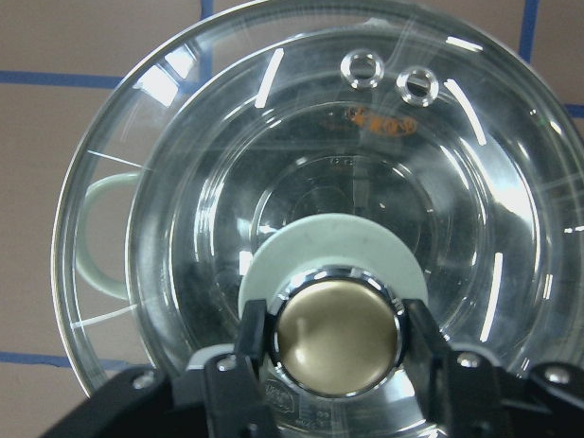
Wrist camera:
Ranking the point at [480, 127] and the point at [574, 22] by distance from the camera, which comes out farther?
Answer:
Farther: the point at [574, 22]
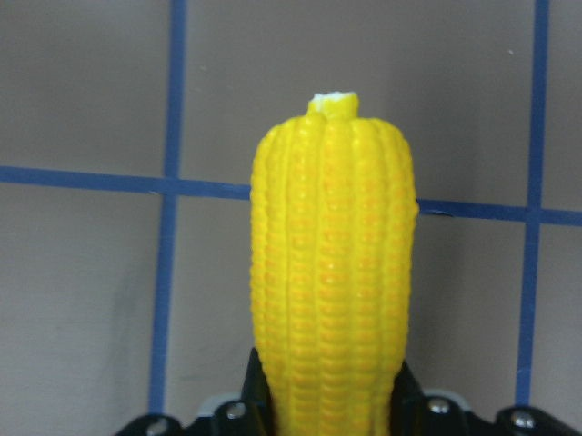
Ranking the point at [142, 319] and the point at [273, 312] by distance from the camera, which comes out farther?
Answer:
Farther: the point at [142, 319]
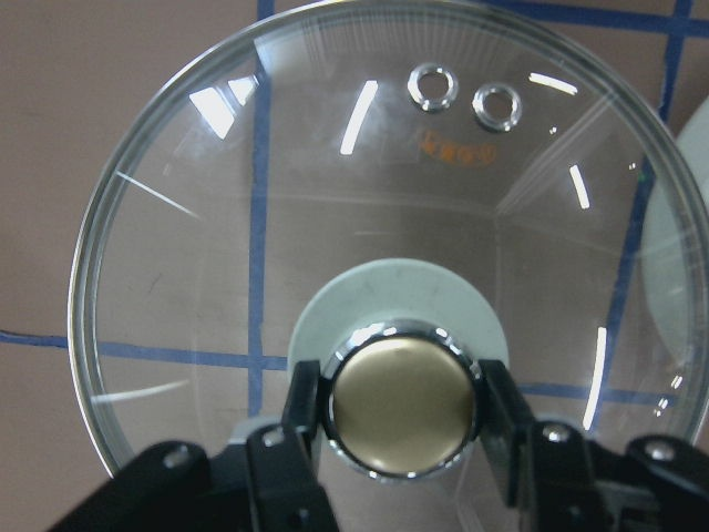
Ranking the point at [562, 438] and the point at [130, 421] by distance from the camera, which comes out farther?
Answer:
Farther: the point at [130, 421]
